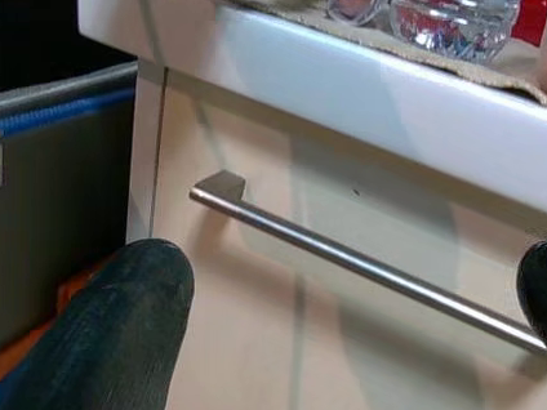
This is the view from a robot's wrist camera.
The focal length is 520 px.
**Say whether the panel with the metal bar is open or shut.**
It is shut.

**If I'm looking through this camera, how far away is the point at <484, 209>?**
It's 20.3 centimetres away.

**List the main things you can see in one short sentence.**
A pale cabinet front with a metal bar handle, some clear glassware on top, and dark gripper fingertips are in view.

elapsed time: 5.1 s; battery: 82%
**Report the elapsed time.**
The elapsed time is 5.1 s.

**Estimate how far from the lens the drawer handle at <359, 261> is.**
Around 21.4 centimetres.

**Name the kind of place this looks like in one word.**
Indoors

